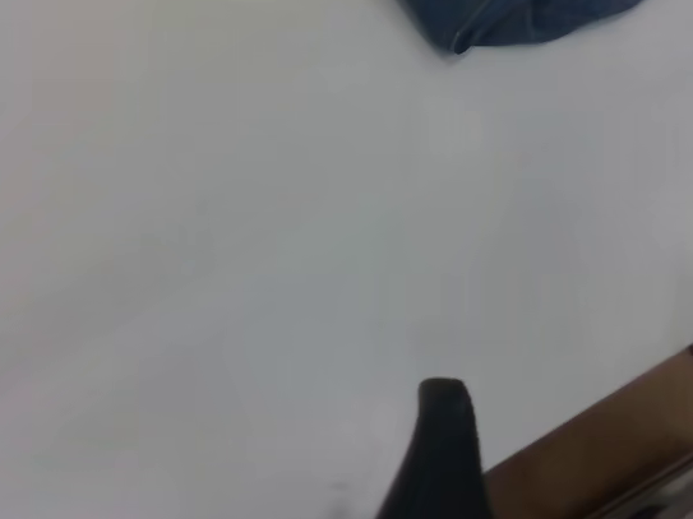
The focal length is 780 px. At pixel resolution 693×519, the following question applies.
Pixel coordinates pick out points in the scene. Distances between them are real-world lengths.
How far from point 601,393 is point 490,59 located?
230 millimetres

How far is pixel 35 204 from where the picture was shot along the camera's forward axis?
50.3 centimetres

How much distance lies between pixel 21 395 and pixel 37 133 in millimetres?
169

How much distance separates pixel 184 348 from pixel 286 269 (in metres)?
0.078

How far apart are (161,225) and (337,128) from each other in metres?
0.129

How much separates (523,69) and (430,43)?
6.5 centimetres

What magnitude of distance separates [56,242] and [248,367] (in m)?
0.145

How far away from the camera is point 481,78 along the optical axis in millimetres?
520

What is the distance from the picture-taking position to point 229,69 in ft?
1.722

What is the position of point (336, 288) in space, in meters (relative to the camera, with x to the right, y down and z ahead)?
(-0.006, 0.018, 0.483)

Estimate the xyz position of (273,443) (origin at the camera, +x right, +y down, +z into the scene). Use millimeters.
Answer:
(-43, 108, 460)

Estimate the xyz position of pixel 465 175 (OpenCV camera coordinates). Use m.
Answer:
(0.077, -0.054, 0.502)

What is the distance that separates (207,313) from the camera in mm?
481

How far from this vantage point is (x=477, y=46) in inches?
20.74

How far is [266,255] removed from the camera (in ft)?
1.608

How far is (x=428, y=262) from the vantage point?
487 mm

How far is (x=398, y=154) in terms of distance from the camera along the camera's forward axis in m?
0.506

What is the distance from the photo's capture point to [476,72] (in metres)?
0.522
